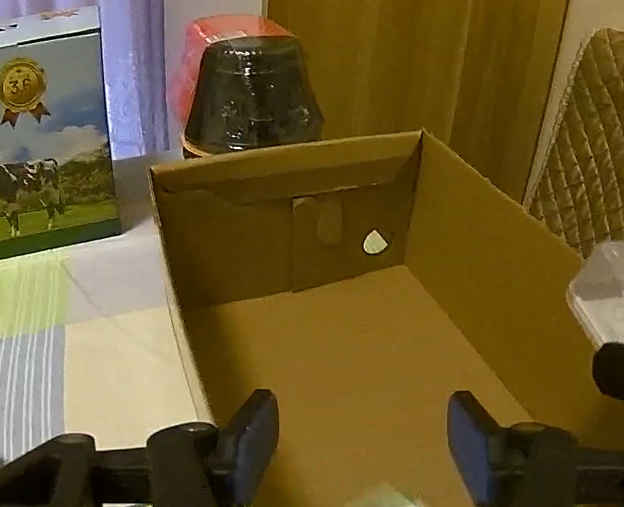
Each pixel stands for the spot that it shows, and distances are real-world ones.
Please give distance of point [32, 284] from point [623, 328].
About 0.452 m.

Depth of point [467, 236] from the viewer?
About 0.391 m.

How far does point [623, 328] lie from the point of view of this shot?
About 0.182 m.

